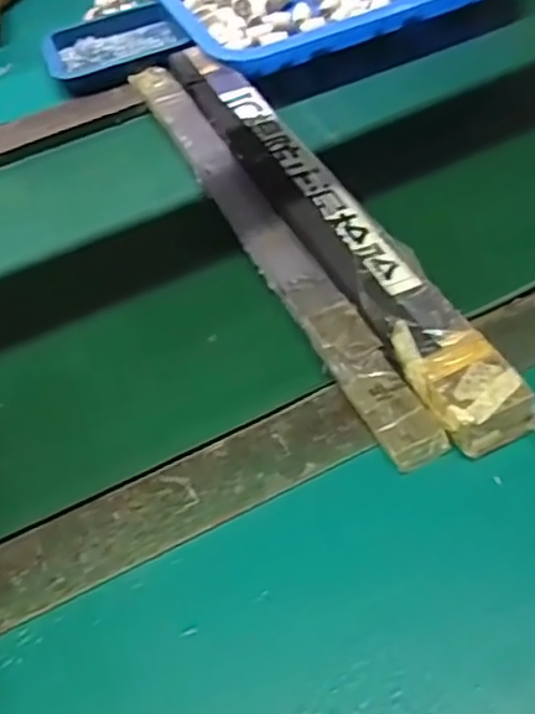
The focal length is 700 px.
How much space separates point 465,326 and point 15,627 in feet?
1.01

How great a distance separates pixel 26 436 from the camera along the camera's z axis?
0.46 meters

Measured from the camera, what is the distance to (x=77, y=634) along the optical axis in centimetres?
37.8

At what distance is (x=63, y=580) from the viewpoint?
1.303 feet

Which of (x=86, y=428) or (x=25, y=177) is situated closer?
(x=86, y=428)

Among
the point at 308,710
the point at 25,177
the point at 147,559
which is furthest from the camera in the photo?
the point at 25,177

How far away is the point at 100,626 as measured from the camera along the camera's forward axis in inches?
14.91

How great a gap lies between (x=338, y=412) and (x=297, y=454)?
1.49 inches

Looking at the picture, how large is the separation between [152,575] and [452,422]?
186 mm

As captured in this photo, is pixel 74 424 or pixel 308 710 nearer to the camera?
pixel 308 710

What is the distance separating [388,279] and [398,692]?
0.24 m

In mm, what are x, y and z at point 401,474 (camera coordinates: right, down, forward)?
(76, 66, 402)

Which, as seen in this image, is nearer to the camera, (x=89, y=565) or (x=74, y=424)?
(x=89, y=565)

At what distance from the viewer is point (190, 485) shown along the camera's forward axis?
1.382ft

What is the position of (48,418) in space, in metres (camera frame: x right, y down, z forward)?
(-0.145, 0.040, 0.471)

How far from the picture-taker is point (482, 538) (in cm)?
39.1

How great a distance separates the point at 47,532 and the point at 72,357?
126 millimetres

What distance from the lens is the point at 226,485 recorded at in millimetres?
419

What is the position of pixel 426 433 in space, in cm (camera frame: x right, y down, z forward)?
(9.2, 4.4, 40.9)

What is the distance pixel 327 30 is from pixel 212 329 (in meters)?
0.38

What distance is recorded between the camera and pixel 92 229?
0.61 meters

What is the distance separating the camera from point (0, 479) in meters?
0.45

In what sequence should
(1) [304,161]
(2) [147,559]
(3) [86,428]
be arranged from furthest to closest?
(1) [304,161], (3) [86,428], (2) [147,559]
